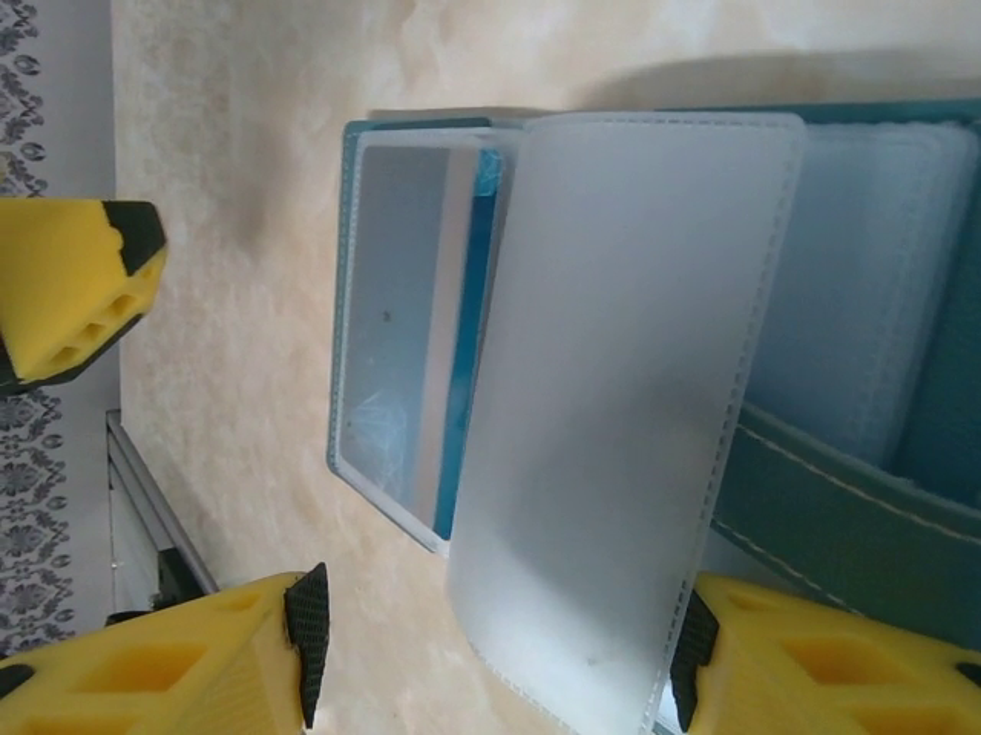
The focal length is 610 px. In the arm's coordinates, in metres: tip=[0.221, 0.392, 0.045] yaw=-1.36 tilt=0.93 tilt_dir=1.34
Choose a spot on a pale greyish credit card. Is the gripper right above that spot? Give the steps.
Pale greyish credit card: pixel (402, 329)
Where the gripper would land: (543, 582)
Error right in the picture ≈ -0.058 m
Error up in the picture ≈ 0.041 m
Picture right, in the arm's axes = (cos(yaw), sin(yaw)) = (cos(-1.36), sin(-1.36)) = (0.209, -0.978)
Picture up, in the arm's axes = (-sin(yaw), cos(yaw)) = (0.978, 0.209)
Move = error right * picture right + error up * picture up = -0.058 * (0.209, -0.978) + 0.041 * (0.978, 0.209) = (0.028, 0.065) m
Target = tip + move = (0.221, 0.392) + (0.028, 0.065) = (0.249, 0.457) m
Length of the move = sqrt(0.028^2 + 0.065^2) = 0.071 m
Lined up (within 0.02 m)? 0.071 >= 0.02, so no
